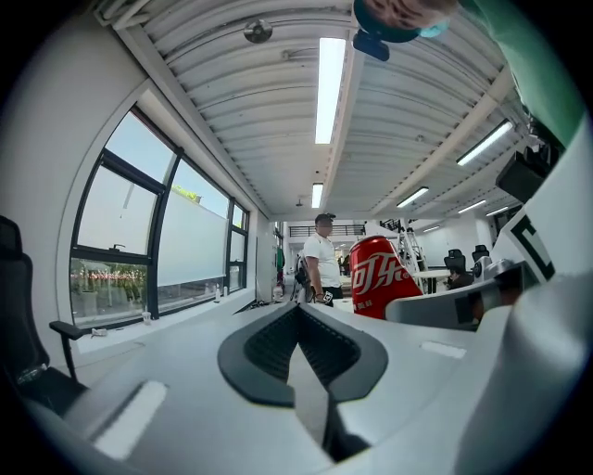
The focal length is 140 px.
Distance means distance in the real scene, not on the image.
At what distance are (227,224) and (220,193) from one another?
0.69 meters

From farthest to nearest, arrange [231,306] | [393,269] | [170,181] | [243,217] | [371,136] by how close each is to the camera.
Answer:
[243,217] > [231,306] > [371,136] > [170,181] > [393,269]

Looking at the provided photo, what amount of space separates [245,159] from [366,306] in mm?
2755

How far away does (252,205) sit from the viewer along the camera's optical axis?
3624mm

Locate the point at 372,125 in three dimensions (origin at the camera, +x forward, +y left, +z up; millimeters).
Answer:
(1510, -1101, 1539)

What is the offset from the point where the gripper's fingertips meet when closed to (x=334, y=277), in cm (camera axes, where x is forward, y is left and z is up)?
(131.7, -42.5, -40.1)

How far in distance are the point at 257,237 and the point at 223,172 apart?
2.04m

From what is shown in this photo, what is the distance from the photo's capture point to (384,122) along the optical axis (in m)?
1.42

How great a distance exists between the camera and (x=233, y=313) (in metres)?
2.33

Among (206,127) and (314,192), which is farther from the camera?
(314,192)

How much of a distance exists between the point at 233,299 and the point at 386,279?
2904 millimetres

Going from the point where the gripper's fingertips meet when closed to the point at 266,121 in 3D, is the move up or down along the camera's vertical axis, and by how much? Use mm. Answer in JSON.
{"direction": "up", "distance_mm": 1570}

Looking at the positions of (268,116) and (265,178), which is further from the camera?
(265,178)

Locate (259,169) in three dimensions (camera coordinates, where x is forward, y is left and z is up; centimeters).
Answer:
(258.5, 68.3, 131.1)

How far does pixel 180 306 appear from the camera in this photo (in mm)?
1479

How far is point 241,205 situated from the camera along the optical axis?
3552 mm

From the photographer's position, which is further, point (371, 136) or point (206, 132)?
point (371, 136)

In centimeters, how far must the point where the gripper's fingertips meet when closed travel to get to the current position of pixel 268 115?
210.6

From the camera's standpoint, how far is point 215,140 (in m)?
1.69

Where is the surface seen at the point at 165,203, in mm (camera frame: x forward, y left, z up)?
(1302, 1543, 380)

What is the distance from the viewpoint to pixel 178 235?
5.306 ft

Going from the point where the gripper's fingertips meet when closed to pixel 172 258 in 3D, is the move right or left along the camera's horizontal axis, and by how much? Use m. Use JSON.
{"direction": "left", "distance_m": 1.618}

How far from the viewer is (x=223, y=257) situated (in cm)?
275.2

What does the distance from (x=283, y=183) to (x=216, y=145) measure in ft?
5.53

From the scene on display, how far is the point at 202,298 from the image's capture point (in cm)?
200.3

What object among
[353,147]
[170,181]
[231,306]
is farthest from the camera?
[231,306]

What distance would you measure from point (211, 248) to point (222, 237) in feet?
1.39
